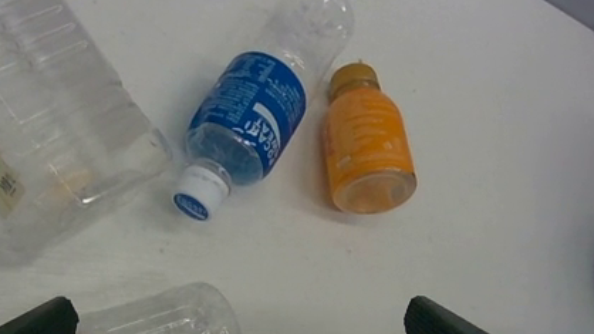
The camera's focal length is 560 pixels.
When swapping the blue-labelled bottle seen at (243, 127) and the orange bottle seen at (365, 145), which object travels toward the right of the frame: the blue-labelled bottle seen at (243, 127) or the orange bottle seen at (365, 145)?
The blue-labelled bottle
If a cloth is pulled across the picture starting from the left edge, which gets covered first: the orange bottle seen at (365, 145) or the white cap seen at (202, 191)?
The white cap
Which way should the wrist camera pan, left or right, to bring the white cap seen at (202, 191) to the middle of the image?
Left
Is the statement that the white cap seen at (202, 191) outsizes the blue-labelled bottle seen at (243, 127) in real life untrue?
Yes
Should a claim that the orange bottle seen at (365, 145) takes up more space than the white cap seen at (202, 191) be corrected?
No
